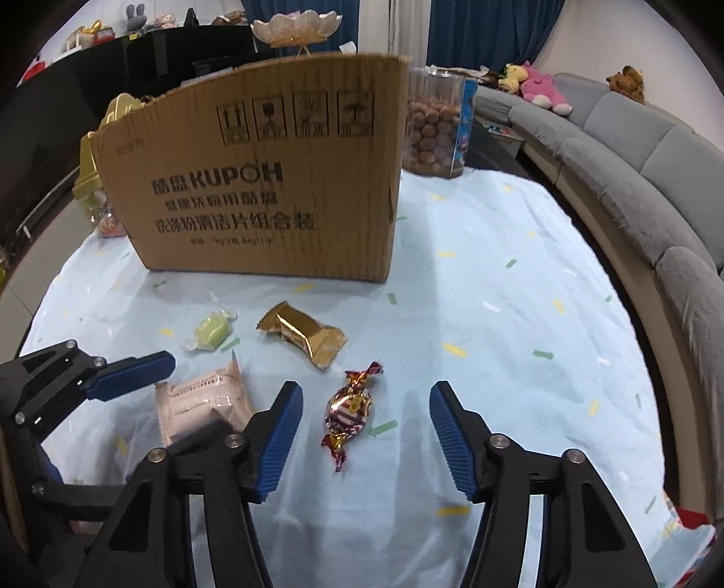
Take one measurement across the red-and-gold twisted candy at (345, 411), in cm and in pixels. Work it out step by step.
True span: about 2.1 cm
Edges: (327, 405), (367, 420)
Span in pixels = sqrt((367 - 327)^2 + (420 - 405)^2) = 43 px
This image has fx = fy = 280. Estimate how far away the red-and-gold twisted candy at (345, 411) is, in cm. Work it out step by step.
Distance from the camera = focal length * true span / span in pixels = 280 * 2.1 / 43 = 13.7 cm
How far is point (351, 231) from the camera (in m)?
0.166
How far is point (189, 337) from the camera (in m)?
0.171
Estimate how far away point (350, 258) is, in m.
0.184
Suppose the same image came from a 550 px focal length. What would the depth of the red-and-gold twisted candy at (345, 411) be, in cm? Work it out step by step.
Distance from the camera = focal length * true span / span in pixels = 550 * 2.1 / 43 = 26.9 cm
